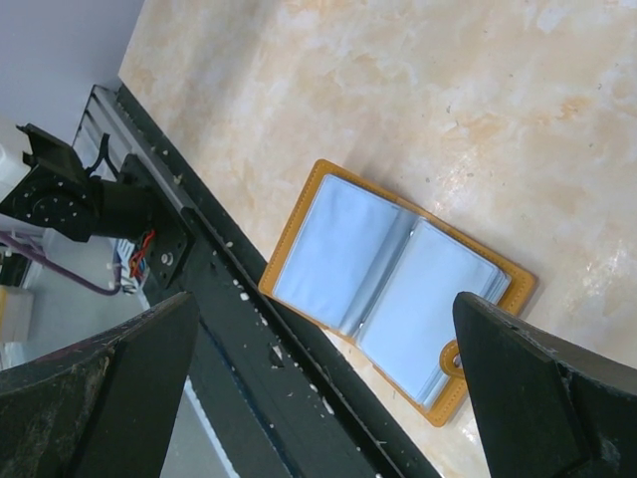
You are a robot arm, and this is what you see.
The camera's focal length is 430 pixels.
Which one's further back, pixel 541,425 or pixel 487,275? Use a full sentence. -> Comparing pixel 541,425 with pixel 487,275, the object at greater depth is pixel 487,275.
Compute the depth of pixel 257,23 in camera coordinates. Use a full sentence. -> Pixel 257,23 sits 41.7 cm from the camera.
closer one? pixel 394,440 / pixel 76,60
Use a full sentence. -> Pixel 394,440 and pixel 76,60 differ in depth, and the closer of them is pixel 394,440.
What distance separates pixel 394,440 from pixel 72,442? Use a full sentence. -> The 3D distance between pixel 394,440 and pixel 72,442 comes to 23.6 cm.
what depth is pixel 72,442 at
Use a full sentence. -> From the viewpoint of this photo, pixel 72,442 is 7.8 cm away.
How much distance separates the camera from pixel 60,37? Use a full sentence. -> The image puts pixel 60,37 at a depth of 62.3 cm.
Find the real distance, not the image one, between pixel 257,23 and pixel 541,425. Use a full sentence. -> From pixel 257,23 to pixel 541,425 it is 42.6 cm.
